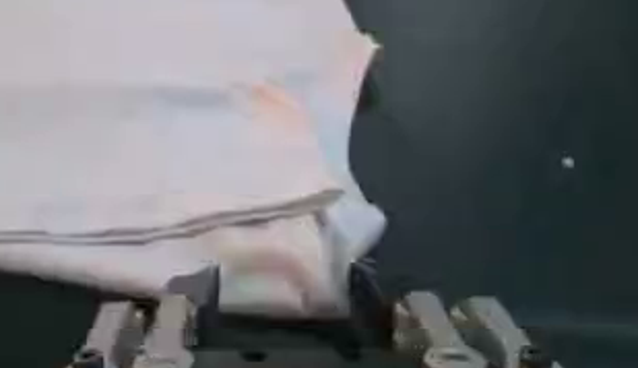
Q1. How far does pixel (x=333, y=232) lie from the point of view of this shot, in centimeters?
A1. approximately 25.0 centimetres

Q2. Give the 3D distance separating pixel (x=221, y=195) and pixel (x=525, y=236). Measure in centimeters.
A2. approximately 12.0 centimetres

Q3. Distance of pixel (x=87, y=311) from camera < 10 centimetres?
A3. nope

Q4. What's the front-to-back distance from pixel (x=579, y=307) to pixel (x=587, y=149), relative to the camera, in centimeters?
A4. approximately 8.5 centimetres

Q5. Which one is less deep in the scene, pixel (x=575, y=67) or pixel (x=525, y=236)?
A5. pixel (x=525, y=236)

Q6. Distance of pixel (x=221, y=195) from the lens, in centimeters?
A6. approximately 26.5 centimetres

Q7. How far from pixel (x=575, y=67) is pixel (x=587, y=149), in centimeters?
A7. approximately 9.0 centimetres

